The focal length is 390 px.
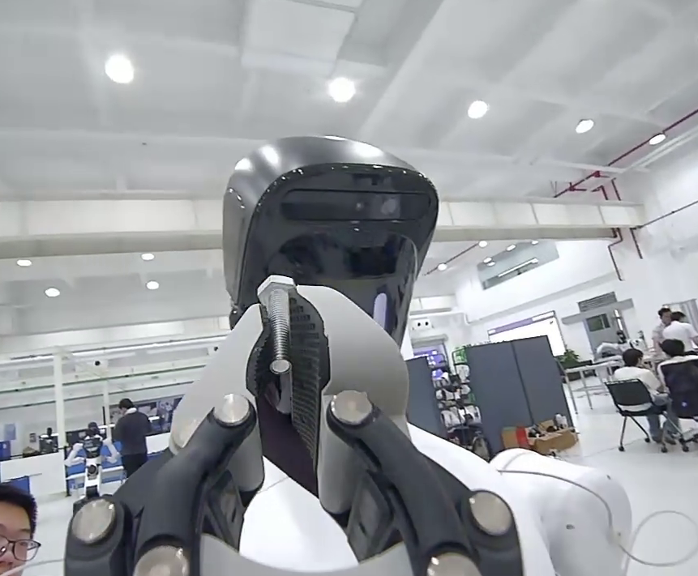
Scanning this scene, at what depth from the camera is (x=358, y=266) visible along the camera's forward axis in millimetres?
286

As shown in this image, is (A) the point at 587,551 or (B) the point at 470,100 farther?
(B) the point at 470,100

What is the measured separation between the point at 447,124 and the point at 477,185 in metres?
1.535

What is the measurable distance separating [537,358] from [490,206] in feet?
10.085

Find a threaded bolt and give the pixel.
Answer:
(277, 323)

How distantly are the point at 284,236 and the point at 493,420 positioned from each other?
3.944m

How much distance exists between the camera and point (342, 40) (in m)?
3.574

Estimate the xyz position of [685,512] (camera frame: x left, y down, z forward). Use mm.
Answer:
(-2161, 1431, 2411)

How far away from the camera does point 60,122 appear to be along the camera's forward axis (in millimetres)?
3543

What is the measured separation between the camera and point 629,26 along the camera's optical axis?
4.047m

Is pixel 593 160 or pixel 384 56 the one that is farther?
pixel 593 160

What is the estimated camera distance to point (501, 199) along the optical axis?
641.0cm

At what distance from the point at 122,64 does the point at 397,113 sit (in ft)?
9.081

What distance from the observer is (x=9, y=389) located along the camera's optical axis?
4915 mm

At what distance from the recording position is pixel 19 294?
5233 millimetres

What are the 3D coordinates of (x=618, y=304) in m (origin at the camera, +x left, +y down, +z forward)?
(-4.150, 0.273, 6.246)

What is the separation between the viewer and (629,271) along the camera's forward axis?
6370 millimetres
